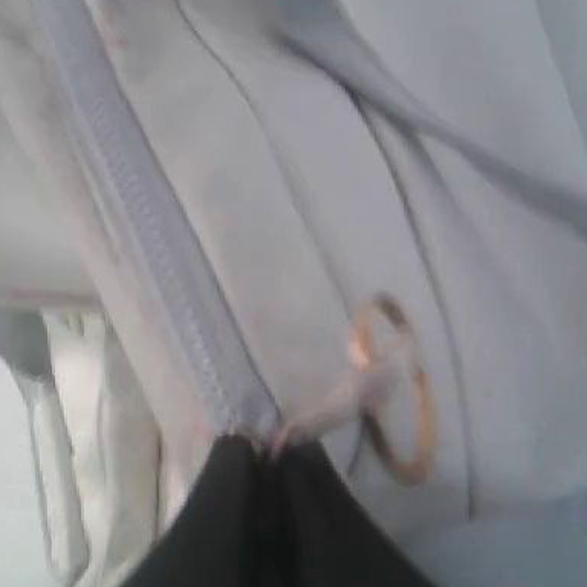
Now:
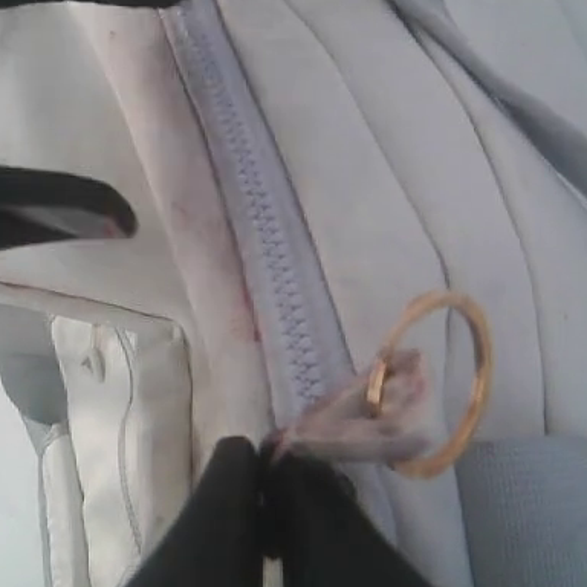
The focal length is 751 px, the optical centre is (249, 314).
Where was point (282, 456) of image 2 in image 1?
on the gripper
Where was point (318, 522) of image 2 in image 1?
on the gripper
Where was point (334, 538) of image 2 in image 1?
on the gripper
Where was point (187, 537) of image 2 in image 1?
on the gripper
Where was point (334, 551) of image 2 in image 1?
on the gripper
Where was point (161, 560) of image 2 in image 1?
on the gripper
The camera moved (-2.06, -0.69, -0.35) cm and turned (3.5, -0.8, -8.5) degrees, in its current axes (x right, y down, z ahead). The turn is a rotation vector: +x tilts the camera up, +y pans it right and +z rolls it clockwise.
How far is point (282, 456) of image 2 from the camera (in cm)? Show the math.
Same point in image 1: it moves with the camera, so can't triangulate
Depth ~ 10.9 cm
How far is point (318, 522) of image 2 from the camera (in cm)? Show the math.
Same point in image 1: it moves with the camera, so can't triangulate
Depth ~ 9.0 cm
